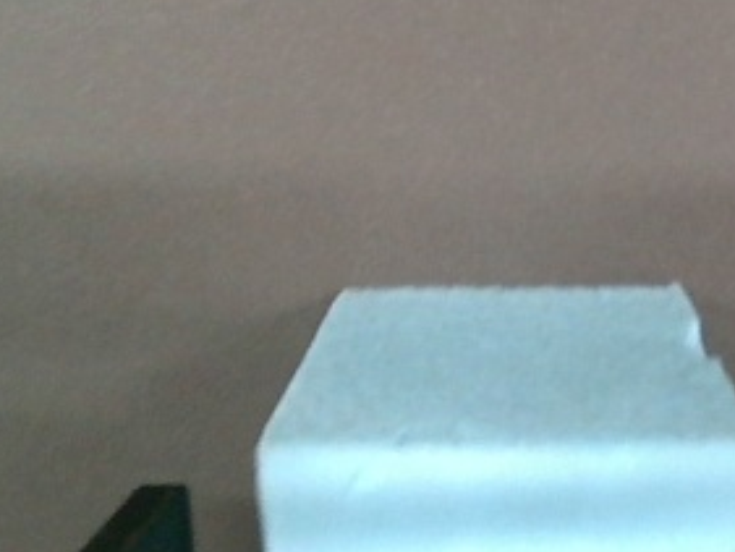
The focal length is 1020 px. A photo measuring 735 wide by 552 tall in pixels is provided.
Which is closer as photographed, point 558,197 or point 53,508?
point 558,197

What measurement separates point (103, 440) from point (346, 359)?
61 mm

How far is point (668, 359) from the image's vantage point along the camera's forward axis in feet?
0.455

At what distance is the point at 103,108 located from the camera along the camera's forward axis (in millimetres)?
171

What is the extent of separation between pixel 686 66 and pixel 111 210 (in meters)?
0.098

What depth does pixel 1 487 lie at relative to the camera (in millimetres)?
192

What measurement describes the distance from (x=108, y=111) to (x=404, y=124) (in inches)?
1.89

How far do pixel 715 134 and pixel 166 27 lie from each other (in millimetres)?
91

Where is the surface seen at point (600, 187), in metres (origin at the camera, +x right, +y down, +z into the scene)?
(0.039, -0.015, 0.165)

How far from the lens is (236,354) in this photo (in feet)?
0.591

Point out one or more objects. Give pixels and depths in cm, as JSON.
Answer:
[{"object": "blue block", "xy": [506, 542], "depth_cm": 11.7}]

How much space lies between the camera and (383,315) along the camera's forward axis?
0.542 ft

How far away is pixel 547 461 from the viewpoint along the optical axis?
4.52 inches

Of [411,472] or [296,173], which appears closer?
[411,472]

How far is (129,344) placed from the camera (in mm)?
182

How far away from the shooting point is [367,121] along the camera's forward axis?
0.166 meters

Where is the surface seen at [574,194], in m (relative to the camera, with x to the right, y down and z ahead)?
(0.034, -0.013, 0.166)
